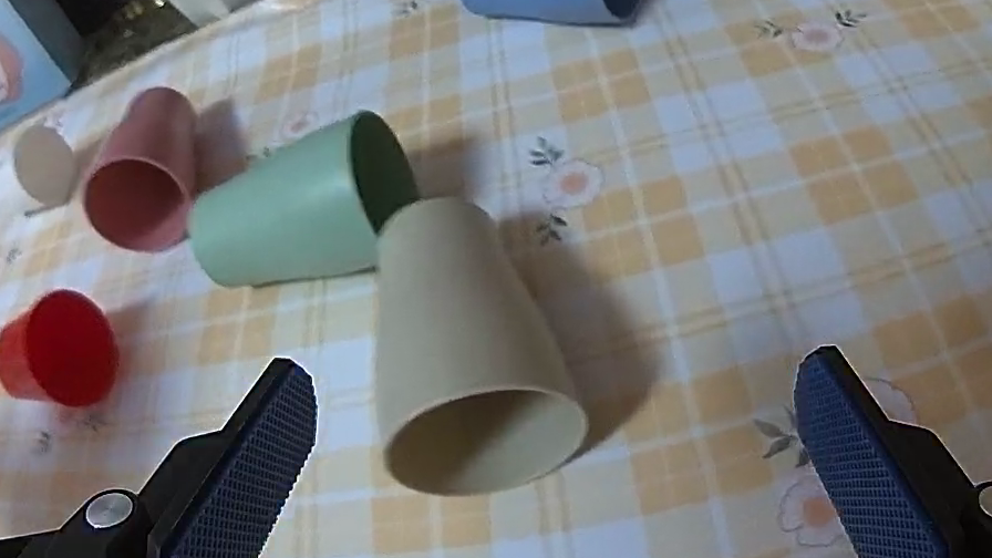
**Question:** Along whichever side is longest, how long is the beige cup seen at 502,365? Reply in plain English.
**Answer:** Around 11.8 cm long.

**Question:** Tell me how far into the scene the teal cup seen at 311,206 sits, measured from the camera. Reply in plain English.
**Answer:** Estimated at 28.6 cm.

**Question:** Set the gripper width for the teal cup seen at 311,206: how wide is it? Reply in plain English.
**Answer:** I'd say 6.3 cm.

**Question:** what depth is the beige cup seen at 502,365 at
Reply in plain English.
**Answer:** About 20.7 cm from the camera.

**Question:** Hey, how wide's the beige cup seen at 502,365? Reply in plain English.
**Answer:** That'd be about 6.2 cm.

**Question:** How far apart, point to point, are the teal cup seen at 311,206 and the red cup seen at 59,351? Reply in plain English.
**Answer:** I'd say 18.3 cm.

